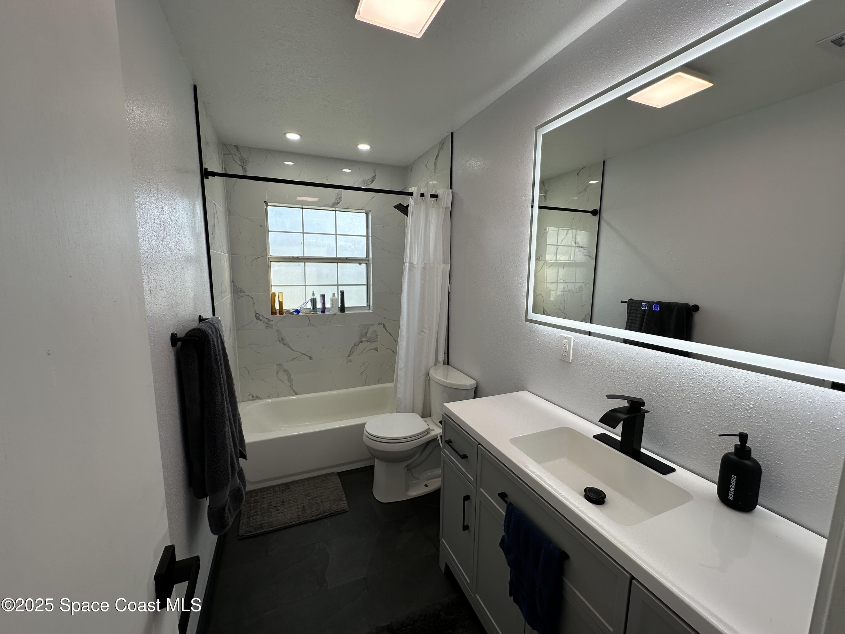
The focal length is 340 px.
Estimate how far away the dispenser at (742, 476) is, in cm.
91.3
